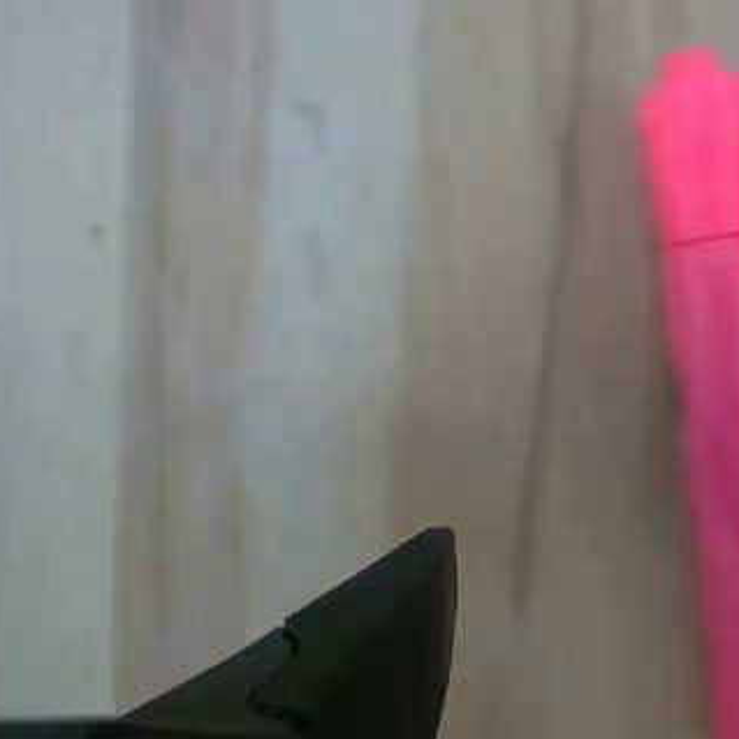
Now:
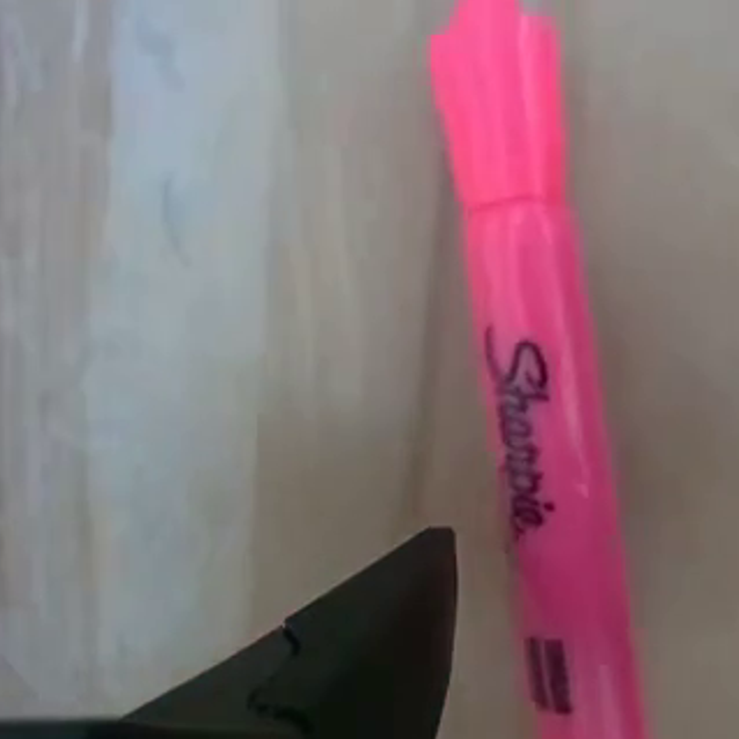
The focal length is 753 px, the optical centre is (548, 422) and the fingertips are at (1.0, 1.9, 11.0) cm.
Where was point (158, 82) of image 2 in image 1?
[308, 145]
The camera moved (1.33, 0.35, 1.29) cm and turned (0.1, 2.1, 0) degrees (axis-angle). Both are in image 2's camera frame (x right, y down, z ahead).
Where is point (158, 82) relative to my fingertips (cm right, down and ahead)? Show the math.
In image 1: (308, 145)
Lens distortion: small
With the camera's turn undone = (308, 145) rotated by (-0.1, -2.1, 0) degrees = (277, 143)
Parallax in x = 277 - 158 = 119 px
Pixels from centre = 277 - 548 = -271 px
Depth = (focal length × move right - pixels from centre × move ahead) / parallax = (753 × 1.33 - (-271) × 1.29) / 119 = (1001.49 - (-349.59)) / 119 = 1351.08 / 119 = 11.4 cm
Right of the camera = (x - centre x) × depth / focal length = (158 - 548) × 11.4 / 753 = -5.9 cm
Down from the camera = (y - centre y) × depth / focal length = (82 - 422) × 11.4 / 753 = -5.1 cm
From the fingertips = (right, down, depth) - fingertips = (-5.9, -5.1, 11.4) - (1.0, 1.9, 11.0) = (-6.9, -7.0, 0.4) cm
Would closing now pinch that exact spot? no
